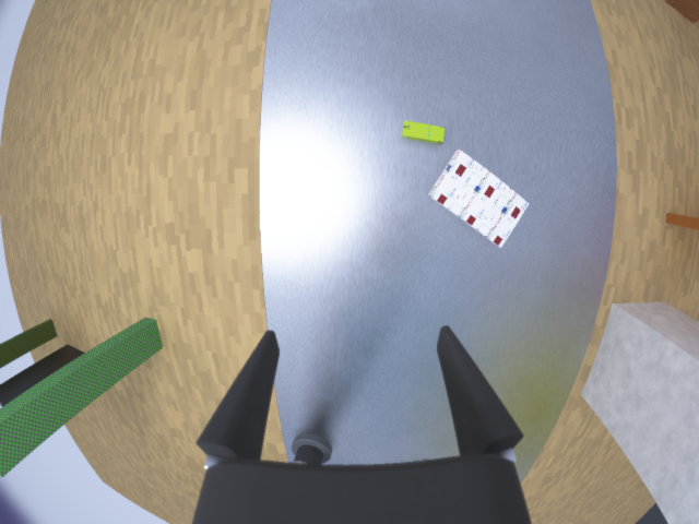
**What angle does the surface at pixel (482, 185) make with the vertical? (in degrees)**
90°

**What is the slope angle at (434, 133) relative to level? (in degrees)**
1°

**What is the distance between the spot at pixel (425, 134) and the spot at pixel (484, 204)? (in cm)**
12.9 centimeters

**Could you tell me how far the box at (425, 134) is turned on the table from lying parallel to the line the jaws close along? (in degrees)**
9°

